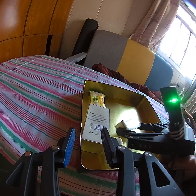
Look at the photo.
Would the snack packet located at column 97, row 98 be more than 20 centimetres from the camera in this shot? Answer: yep
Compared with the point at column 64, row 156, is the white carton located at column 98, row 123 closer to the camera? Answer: nope
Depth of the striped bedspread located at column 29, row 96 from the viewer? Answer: approximately 236 millimetres
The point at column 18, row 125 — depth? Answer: approximately 153 millimetres
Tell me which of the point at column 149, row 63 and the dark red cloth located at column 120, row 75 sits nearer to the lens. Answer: the dark red cloth located at column 120, row 75
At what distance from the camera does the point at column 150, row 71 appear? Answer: approximately 945 millimetres
